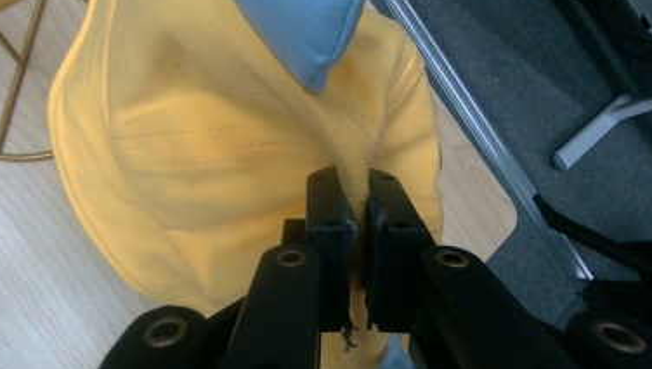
the surface at (58, 326)-to-surface at (543, 181) depth gap = 105 cm
estimated depth of the surface at (533, 108) = 136 cm
depth to the surface at (541, 134) = 136 cm
Euclidean the surface at (638, 208)–the surface at (541, 134) = 52 cm
distance between the surface at (547, 137) and the surface at (58, 326) = 149 cm
the surface at (638, 208) observed depth = 147 cm
